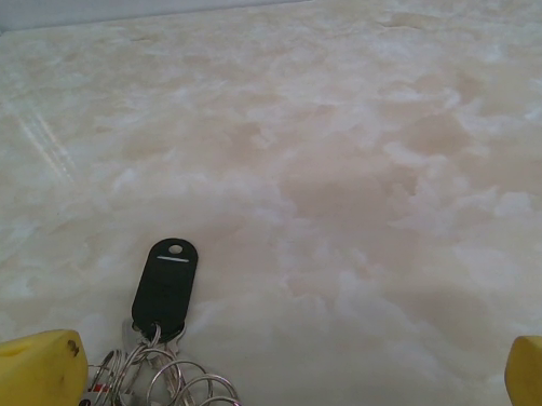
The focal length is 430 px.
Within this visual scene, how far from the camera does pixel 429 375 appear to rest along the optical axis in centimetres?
15.1

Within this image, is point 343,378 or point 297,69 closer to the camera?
point 343,378

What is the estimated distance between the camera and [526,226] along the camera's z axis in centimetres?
18.8

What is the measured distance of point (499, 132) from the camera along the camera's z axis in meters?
0.232

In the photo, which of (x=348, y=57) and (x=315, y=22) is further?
(x=315, y=22)

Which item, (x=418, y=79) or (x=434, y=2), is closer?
(x=418, y=79)

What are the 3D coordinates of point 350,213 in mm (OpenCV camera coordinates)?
(39, 5, 207)

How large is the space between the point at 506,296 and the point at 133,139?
0.729ft

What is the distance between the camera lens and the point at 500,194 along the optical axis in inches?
7.96

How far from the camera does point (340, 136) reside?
0.246m

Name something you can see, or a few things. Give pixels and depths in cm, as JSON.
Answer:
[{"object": "black tag", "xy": [166, 287], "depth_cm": 18.5}]

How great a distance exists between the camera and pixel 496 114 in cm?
24.3

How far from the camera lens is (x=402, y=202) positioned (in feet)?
0.680

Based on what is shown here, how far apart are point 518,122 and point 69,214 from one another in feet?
0.838

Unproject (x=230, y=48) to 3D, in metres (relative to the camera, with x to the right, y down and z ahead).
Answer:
(-0.032, -0.122, 0.335)

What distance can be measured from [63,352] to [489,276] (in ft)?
0.521

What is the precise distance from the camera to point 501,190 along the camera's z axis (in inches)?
8.02

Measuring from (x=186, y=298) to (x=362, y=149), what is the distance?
12.5 cm
